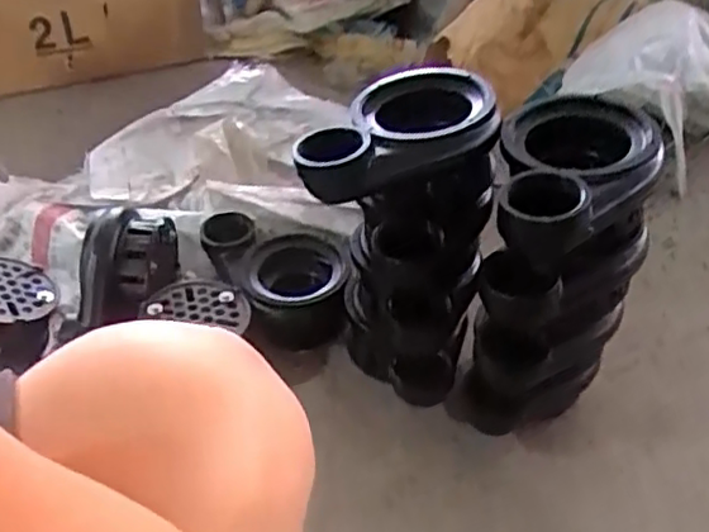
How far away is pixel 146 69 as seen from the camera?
138.3 centimetres

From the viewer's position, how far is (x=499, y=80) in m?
1.227

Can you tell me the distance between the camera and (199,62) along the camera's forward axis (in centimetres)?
142.7

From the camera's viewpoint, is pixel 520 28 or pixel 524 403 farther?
pixel 520 28

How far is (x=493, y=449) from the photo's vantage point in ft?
2.761

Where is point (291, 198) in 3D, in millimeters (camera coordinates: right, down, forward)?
(-88, -96, 1055)

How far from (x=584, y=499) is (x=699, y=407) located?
0.219 metres

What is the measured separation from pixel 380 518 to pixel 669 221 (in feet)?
2.087

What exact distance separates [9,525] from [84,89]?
1374 millimetres

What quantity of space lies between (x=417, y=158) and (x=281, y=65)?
0.889m

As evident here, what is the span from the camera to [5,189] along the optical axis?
115.0 cm

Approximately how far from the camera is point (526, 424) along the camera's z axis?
2.784 feet

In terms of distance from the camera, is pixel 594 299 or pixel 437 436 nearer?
pixel 594 299

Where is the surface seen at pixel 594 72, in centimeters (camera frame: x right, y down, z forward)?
(35.5, -28.6, 110.7)

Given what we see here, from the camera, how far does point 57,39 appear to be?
1.338 metres

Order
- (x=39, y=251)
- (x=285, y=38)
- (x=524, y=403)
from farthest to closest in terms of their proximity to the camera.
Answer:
(x=285, y=38), (x=39, y=251), (x=524, y=403)

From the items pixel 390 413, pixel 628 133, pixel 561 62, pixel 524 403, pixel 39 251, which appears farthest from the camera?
pixel 561 62

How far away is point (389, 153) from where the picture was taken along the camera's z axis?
0.684 meters

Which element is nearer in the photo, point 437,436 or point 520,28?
point 437,436

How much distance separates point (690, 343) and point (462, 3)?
61.7 centimetres

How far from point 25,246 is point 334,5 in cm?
78.6

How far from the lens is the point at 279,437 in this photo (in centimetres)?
30.4

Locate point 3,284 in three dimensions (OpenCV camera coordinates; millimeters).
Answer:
(-433, 23, 921)
